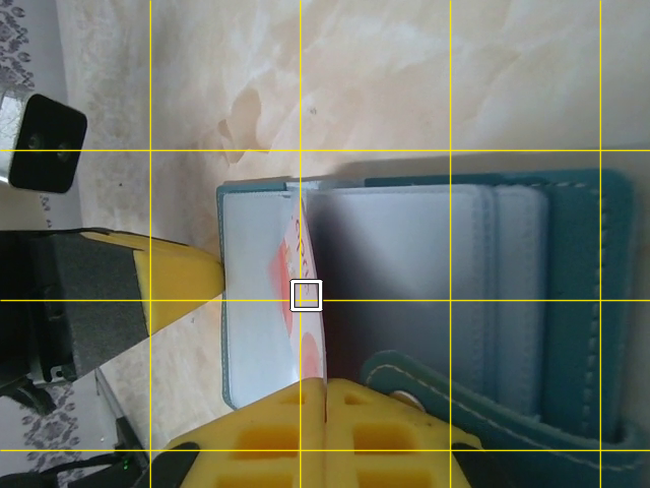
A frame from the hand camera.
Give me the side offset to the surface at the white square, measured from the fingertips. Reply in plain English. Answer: The side-to-side move that centers the gripper on the surface at the white square is 0.6 centimetres left.
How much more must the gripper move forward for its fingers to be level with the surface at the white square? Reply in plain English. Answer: Ignoring sideways offset, the surface at the white square is ahead of the fingertips along the approach axis by 2.2 centimetres.
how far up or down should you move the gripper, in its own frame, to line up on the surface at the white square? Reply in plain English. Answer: To line the gripper up with the surface at the white square in its own frame, it must move 1.5 centimetres up.
